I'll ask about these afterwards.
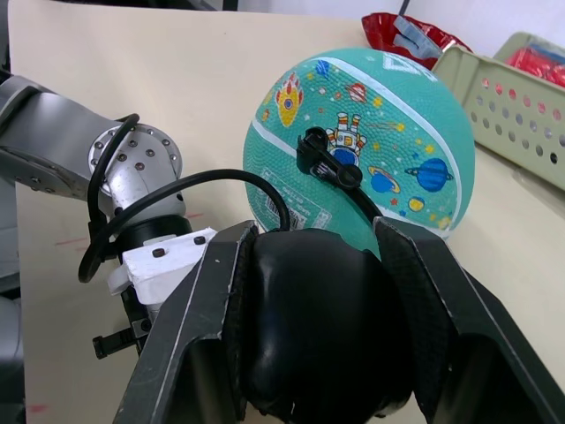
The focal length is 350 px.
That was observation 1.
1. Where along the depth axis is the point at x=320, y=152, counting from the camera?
193 mm
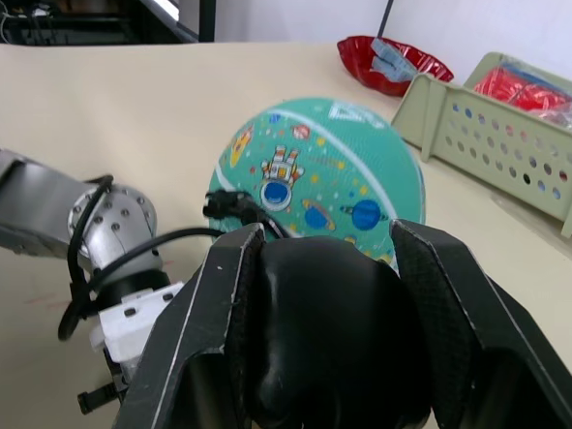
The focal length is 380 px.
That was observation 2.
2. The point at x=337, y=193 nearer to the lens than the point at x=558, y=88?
yes
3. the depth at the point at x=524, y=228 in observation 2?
467 mm
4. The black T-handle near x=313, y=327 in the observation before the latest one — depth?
69 mm
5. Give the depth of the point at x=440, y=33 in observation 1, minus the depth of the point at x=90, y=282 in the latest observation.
503 mm
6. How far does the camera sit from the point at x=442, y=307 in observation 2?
65 mm
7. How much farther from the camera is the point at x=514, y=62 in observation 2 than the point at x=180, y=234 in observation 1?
404 mm
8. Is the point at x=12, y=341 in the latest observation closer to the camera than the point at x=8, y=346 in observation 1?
yes
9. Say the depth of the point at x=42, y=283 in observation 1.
253 mm
